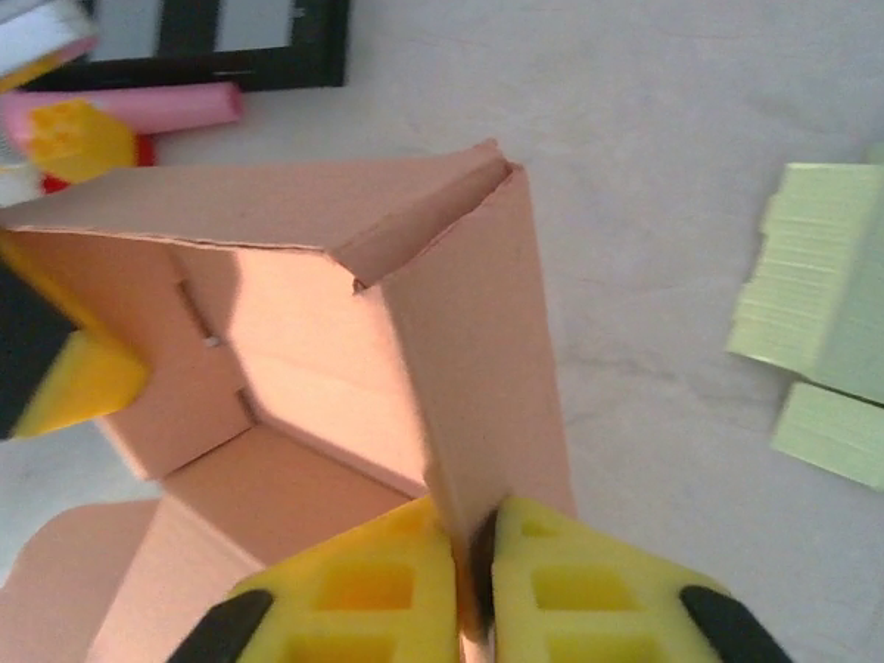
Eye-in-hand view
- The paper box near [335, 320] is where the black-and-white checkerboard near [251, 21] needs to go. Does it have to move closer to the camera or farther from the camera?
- closer
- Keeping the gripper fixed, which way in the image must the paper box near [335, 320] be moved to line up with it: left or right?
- right
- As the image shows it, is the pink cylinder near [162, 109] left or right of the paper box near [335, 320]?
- left
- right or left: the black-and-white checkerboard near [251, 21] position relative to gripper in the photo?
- left
